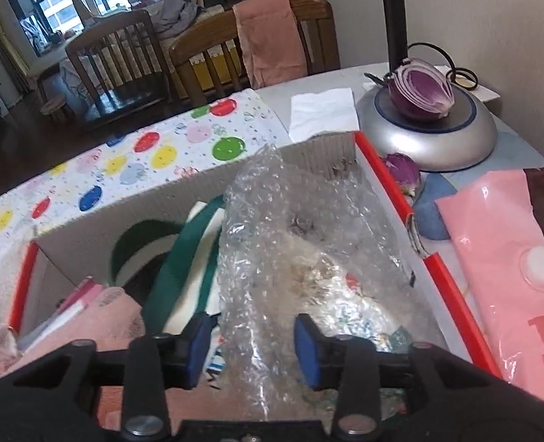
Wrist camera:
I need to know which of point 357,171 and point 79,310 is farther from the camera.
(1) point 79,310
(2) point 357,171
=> (2) point 357,171
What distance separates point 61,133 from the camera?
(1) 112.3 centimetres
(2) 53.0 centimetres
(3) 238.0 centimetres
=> (3) 238.0 centimetres
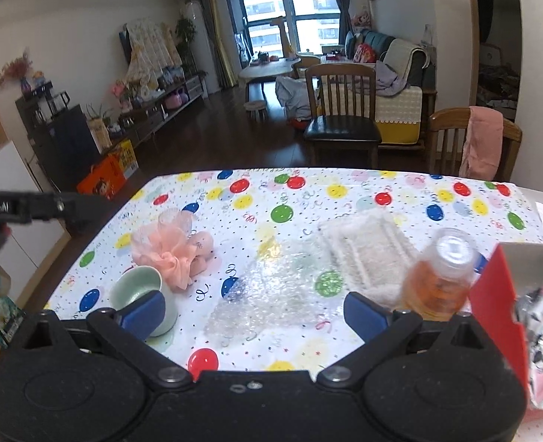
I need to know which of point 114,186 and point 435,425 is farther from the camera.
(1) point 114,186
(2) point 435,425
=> (1) point 114,186
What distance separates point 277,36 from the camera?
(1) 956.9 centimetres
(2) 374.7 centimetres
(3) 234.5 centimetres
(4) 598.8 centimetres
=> (2) 374.7 centimetres
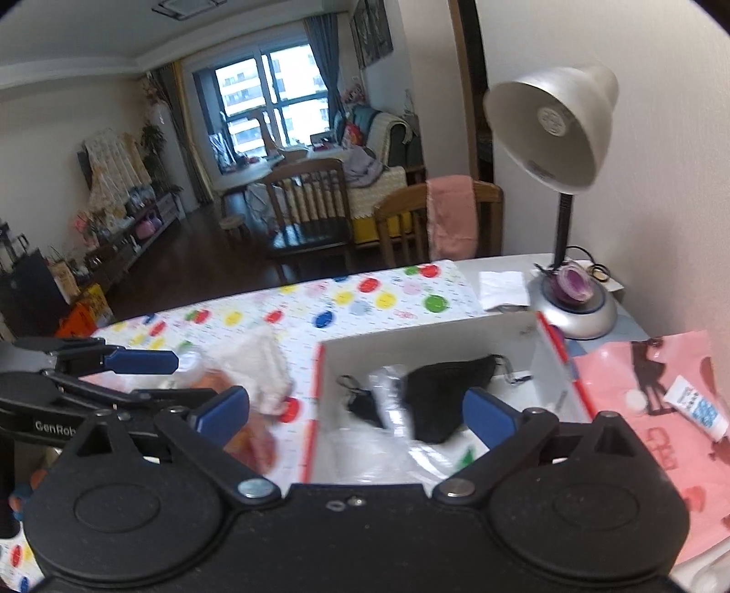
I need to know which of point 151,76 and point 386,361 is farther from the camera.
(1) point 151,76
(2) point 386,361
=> (1) point 151,76
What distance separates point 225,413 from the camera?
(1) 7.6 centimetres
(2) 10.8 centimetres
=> (2) 10.8 centimetres
